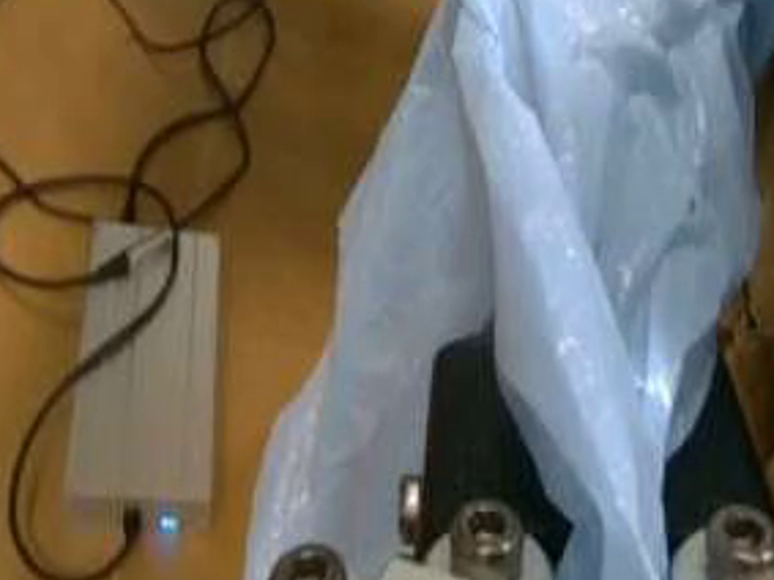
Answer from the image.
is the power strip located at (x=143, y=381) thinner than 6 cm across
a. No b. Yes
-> a
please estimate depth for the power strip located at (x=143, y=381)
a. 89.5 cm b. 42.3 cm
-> a
